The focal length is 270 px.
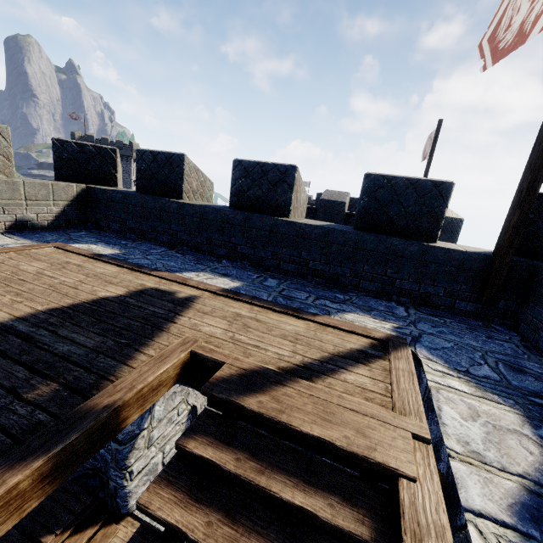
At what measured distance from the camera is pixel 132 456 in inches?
225

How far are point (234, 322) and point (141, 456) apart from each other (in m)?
5.16

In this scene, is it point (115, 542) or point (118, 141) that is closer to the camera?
point (115, 542)

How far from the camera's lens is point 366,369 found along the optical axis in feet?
8.39

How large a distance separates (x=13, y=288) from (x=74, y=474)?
5.76 metres

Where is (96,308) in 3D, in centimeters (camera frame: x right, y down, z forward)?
(-192, 40, 298)

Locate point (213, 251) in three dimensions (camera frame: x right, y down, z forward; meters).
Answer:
(-1.22, -0.42, 5.71)

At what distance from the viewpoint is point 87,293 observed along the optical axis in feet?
10.8

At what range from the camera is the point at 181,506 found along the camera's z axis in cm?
151

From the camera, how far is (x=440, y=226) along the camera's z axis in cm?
439

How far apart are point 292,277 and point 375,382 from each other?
2.85 metres

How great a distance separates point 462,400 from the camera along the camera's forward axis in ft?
7.60

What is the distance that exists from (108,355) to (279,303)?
6.83 feet

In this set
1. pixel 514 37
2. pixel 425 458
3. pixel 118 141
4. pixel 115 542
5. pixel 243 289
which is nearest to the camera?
pixel 425 458

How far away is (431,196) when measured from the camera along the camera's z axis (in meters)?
4.33

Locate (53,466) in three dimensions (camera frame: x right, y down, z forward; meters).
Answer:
(-1.10, 0.99, 1.38)

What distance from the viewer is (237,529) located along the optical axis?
57.0 inches

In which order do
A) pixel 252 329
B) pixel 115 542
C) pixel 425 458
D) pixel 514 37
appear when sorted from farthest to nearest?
1. pixel 115 542
2. pixel 514 37
3. pixel 252 329
4. pixel 425 458

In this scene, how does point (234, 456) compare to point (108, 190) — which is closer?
point (234, 456)

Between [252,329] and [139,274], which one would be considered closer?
[252,329]

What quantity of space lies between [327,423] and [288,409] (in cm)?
26

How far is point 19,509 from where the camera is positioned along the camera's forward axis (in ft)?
4.13

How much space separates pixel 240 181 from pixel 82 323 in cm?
383
